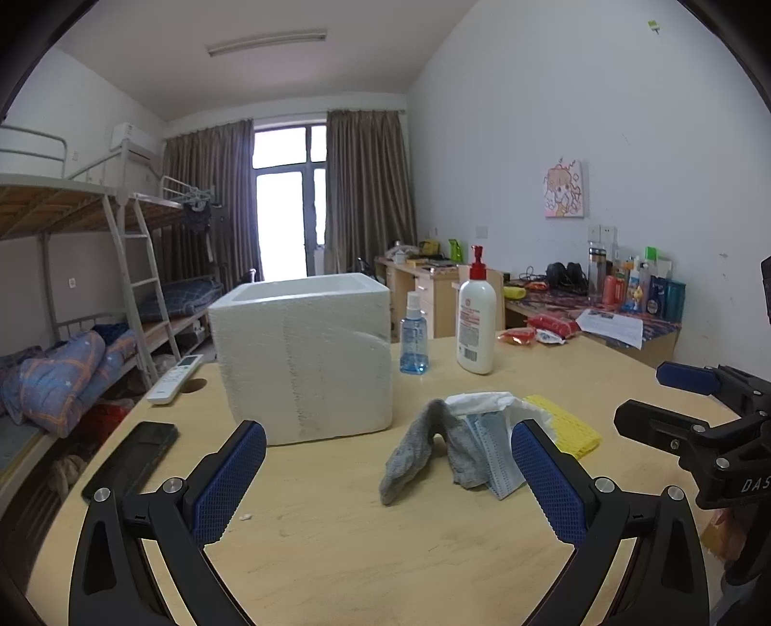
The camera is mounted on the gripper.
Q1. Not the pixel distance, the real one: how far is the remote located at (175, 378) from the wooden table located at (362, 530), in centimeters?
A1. The distance is about 40.7 centimeters.

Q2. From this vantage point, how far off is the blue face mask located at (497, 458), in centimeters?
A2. It's 21.4 centimeters away.

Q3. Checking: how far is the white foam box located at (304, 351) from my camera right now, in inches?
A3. I'd say 10.7 inches.

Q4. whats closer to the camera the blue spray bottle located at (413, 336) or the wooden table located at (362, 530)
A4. Going with the wooden table.

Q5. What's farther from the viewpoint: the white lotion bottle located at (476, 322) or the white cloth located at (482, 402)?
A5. That would be the white lotion bottle.

